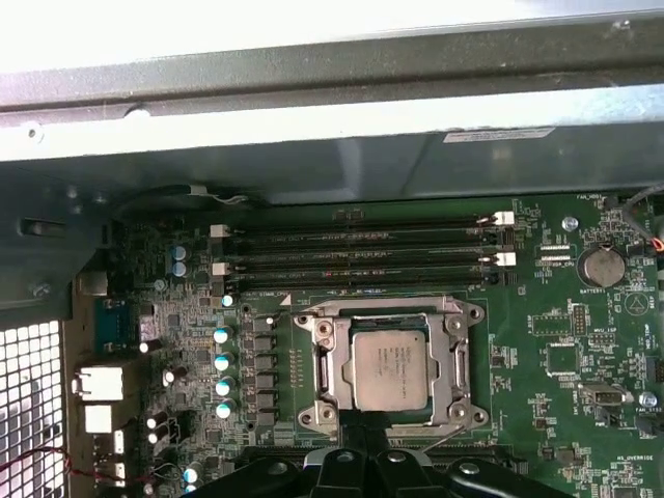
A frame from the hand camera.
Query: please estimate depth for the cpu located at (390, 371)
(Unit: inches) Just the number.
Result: 9
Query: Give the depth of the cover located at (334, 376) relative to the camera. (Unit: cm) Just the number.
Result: 22
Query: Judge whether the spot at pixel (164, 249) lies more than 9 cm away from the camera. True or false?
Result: True.
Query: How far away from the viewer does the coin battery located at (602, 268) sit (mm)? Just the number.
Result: 211
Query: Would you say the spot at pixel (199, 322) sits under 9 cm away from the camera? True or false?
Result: False.
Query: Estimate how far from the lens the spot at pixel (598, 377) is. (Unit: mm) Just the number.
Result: 216
